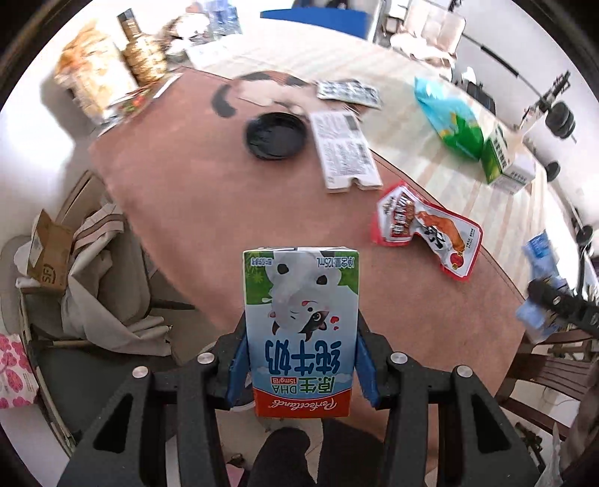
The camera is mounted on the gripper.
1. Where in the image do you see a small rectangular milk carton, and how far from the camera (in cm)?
[301, 330], 9.1 cm
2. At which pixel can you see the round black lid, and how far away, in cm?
[275, 135], 33.2 cm
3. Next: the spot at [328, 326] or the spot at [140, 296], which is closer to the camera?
the spot at [328, 326]
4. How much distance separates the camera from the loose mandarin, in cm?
no loose mandarin in view
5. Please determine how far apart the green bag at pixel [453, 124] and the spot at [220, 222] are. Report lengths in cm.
45.6 cm
